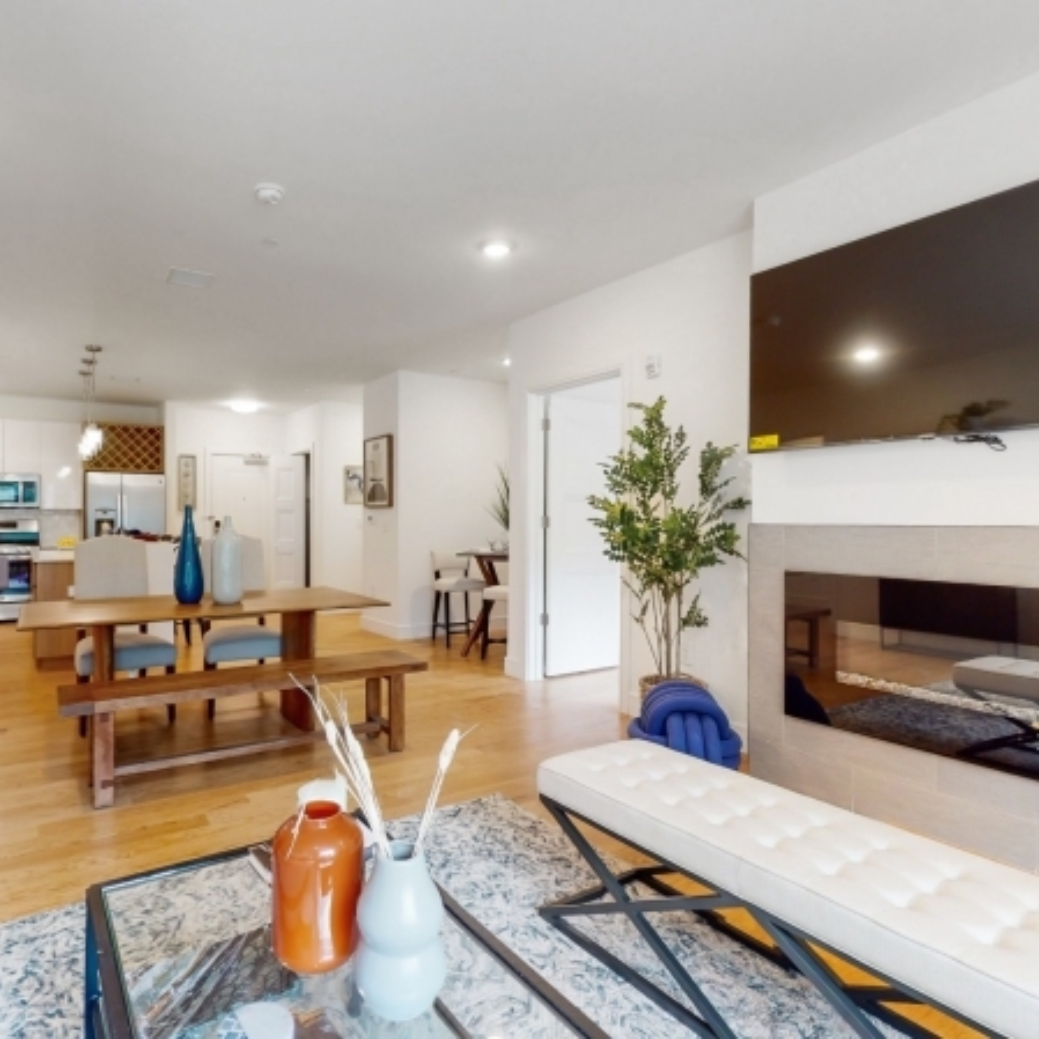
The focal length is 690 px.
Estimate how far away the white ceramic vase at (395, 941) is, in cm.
108.3
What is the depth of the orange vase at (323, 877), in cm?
115.3
